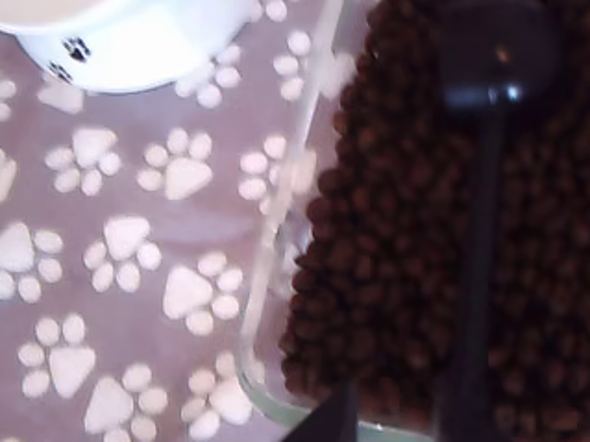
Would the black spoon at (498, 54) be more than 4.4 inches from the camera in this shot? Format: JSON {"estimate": true}
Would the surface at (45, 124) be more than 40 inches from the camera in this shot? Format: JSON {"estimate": false}
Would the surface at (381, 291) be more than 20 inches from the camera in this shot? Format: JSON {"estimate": false}
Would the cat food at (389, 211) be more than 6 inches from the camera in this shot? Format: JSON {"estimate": true}
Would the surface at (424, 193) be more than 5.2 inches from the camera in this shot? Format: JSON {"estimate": true}
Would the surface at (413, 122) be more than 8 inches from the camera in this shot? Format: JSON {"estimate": true}
